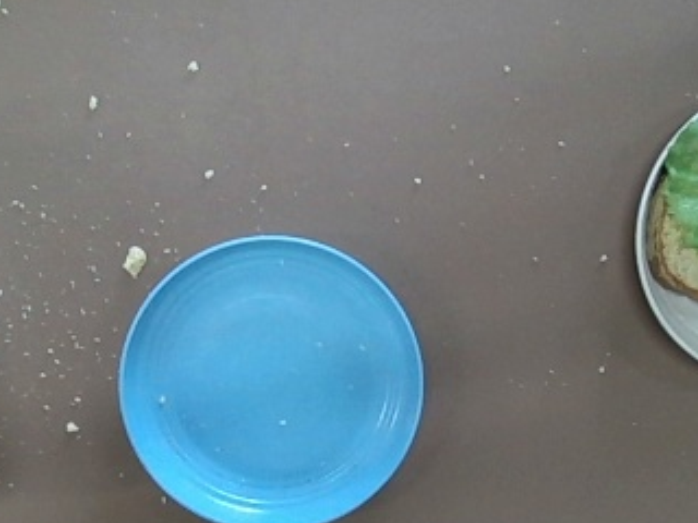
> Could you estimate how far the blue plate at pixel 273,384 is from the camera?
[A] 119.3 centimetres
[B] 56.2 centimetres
B
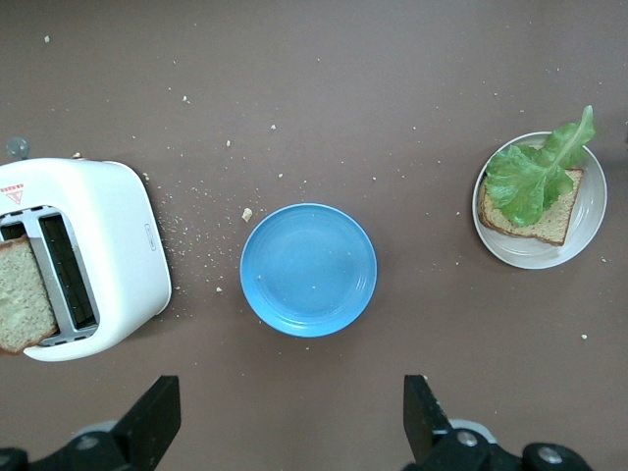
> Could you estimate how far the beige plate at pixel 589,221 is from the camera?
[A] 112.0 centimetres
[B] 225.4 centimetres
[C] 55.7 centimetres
C
